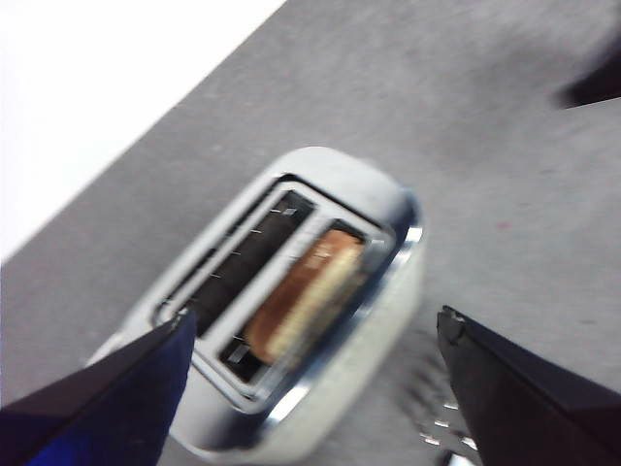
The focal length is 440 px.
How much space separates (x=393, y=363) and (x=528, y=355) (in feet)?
1.28

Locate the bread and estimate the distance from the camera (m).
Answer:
(306, 296), 0.284 m

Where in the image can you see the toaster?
(378,340)

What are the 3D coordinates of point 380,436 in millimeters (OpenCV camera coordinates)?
(63, 202, 441)

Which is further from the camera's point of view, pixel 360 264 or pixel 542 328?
pixel 542 328

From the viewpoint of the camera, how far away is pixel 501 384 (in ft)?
0.32

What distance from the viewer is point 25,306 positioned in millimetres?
608

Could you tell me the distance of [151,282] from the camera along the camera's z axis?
0.58 meters

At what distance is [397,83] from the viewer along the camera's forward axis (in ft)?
2.15

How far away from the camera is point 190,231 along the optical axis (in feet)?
1.97

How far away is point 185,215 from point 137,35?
252mm

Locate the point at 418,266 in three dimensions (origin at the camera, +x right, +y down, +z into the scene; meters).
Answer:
(0.088, 0.029, 0.384)

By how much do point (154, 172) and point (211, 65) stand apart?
20.8cm

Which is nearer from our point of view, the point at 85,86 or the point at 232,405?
the point at 232,405

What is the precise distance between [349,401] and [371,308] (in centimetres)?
17.4

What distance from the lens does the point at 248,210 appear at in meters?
0.38

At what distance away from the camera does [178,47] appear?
0.66 meters

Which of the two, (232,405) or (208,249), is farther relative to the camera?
(208,249)

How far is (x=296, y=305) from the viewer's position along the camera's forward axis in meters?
0.28
